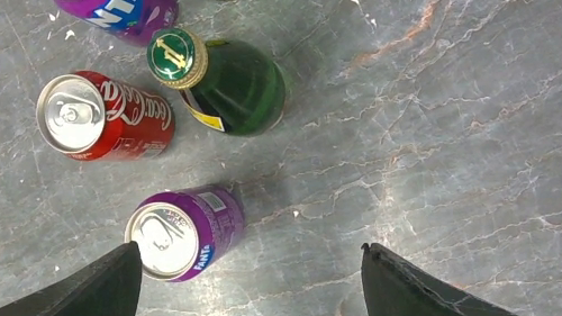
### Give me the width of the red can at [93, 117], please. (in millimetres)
57mm.

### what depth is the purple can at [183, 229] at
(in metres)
0.293m.

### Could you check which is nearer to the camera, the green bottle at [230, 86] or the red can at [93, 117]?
The green bottle.

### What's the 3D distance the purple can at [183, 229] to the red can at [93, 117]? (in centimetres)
9.9cm.

